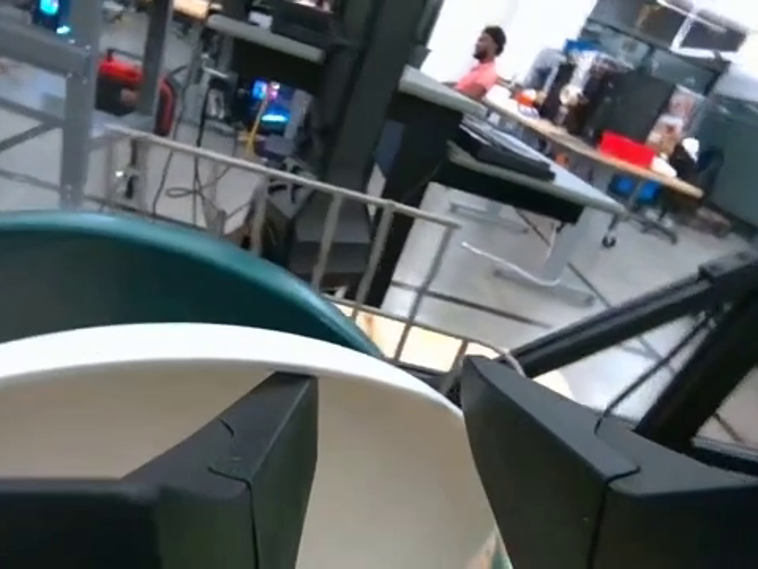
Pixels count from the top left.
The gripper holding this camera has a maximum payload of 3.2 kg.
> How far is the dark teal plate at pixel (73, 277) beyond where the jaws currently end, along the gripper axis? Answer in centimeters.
Roughly 4.2 centimeters
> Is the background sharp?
No, the background looks somewhat soft and blurry.
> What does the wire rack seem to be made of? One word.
Metal
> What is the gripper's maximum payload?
The gripper's maximum payload is 3.2 kg.
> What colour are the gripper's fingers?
Black or dark grey
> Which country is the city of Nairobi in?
Kenya
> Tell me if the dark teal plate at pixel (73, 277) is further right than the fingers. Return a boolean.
False
